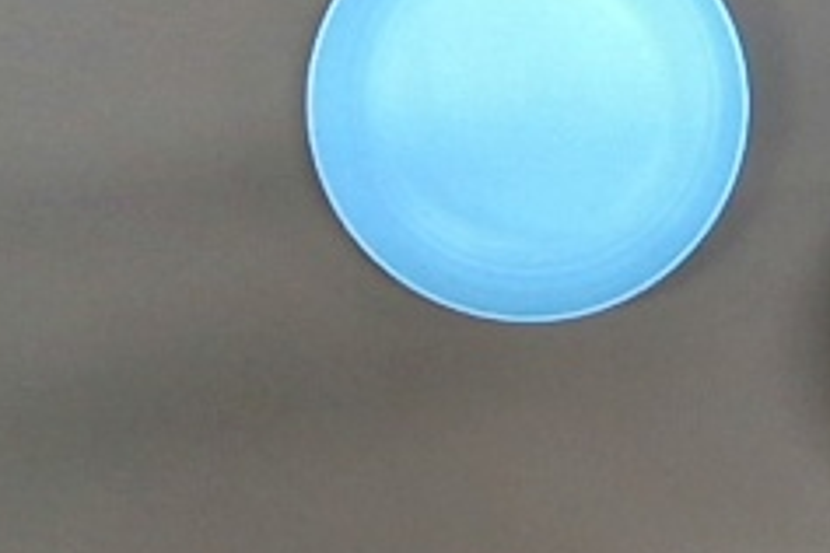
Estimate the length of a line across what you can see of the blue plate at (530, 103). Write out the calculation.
Actual size ≈ 20.2 cm
Edges: (306, 106), (747, 106)
Size in pixels = 747 - 306 = 441 px
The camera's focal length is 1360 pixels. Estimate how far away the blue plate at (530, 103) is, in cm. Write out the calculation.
Depth = focal length × actual size / size in pixels = 1360 × 20.2 / 441 = 62.3 cm
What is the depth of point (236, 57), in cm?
64.2
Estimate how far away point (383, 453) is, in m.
0.671
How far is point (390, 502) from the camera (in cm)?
67.5
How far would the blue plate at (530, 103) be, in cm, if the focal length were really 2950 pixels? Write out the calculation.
Depth = focal length × actual size / size in pixels = 2950 × 20.2 / 441 = 135.1 cm
